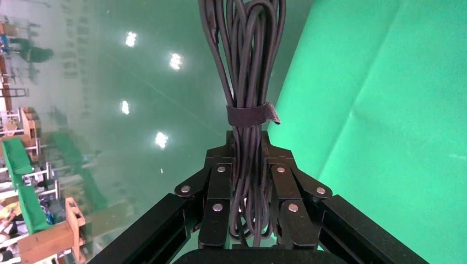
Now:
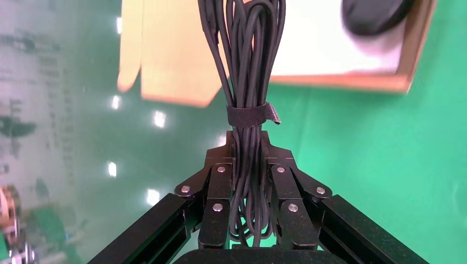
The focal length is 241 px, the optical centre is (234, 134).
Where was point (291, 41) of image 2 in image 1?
out of view
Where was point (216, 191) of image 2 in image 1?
on the gripper
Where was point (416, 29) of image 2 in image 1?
out of view
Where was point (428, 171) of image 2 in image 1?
out of view
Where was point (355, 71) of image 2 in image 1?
out of view
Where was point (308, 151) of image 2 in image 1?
[404, 26]
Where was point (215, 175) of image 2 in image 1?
on the gripper
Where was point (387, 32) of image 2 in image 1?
out of view
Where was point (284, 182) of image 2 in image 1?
on the gripper
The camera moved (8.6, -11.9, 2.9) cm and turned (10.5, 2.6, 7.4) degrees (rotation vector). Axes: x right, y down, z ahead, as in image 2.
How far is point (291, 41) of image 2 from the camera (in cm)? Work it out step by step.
Same point in image 1: out of view, so can't triangulate
Depth by eye ≈ 27.1 cm
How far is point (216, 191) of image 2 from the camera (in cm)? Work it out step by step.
Same point in image 1: it moves with the camera, so can't triangulate
Depth by eye ≈ 10.6 cm
